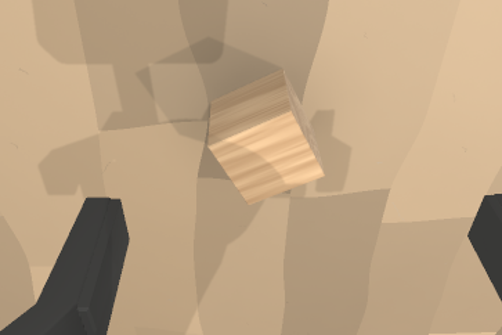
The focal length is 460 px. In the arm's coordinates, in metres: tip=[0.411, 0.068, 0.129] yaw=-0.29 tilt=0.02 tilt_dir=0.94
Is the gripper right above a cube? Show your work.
Cube: at (264, 139)
Going straight down, the gripper lands at: (271, 38)
Error right in the image ≈ -0.004 m
Error up in the image ≈ -0.027 m
Image right, in the arm's axes = (cos(yaw), sin(yaw)) = (cos(-0.29), sin(-0.29)) = (0.958, -0.286)
Image up, in the arm's axes = (-sin(yaw), cos(yaw)) = (0.286, 0.958)
Move = error right × image right + error up × image up = -0.004 × (0.958, -0.286) + (-0.027) × (0.286, 0.958) = (-0.012, -0.025) m
Target = tip + move = (0.411, 0.068) + (-0.012, -0.025) = (0.399, 0.043) m
Length of the move = √((-0.012)² + (-0.025)²) = 0.028 m
Lined up (within 0.02 m)? 0.028 ≥ 0.02, so no
